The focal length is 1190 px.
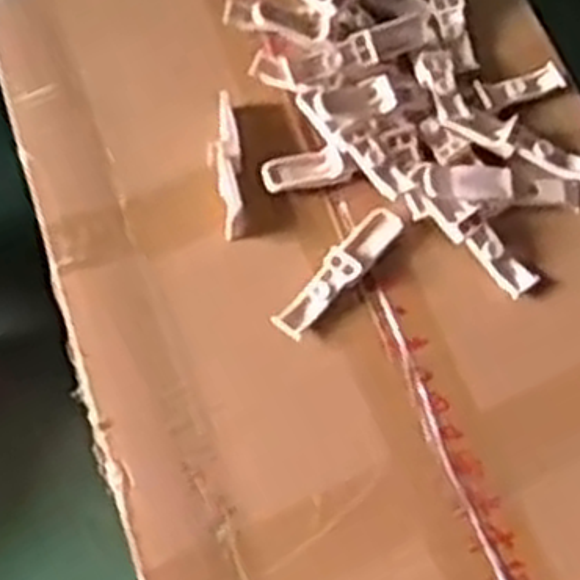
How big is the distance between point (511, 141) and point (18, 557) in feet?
1.702

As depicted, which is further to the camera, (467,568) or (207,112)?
(207,112)

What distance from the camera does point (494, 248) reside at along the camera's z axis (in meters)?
0.703

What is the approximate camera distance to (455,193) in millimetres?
706

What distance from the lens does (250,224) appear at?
0.714 meters

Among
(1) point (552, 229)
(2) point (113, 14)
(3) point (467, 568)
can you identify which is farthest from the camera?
(2) point (113, 14)

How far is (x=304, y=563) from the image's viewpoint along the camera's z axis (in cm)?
62.0

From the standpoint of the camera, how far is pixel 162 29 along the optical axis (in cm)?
79.0

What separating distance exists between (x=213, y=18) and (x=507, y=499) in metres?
0.373

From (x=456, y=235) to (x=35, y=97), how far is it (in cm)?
28.0

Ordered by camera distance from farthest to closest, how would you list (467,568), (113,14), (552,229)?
(113,14), (552,229), (467,568)

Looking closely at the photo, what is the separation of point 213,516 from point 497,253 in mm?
229

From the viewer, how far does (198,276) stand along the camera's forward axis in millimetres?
700

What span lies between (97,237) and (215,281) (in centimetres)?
7.6

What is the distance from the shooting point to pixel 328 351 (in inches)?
26.70

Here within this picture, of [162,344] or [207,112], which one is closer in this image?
[162,344]

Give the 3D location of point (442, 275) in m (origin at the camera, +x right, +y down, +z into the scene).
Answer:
(0.090, -0.009, 0.700)

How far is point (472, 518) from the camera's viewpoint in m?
0.630

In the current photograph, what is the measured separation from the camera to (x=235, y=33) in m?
0.785

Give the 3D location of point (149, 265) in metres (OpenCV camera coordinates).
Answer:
(-0.082, -0.014, 0.701)

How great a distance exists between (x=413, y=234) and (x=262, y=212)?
9.1cm

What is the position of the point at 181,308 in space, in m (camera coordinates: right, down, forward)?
(-0.063, 0.011, 0.689)

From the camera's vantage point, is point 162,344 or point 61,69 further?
point 61,69
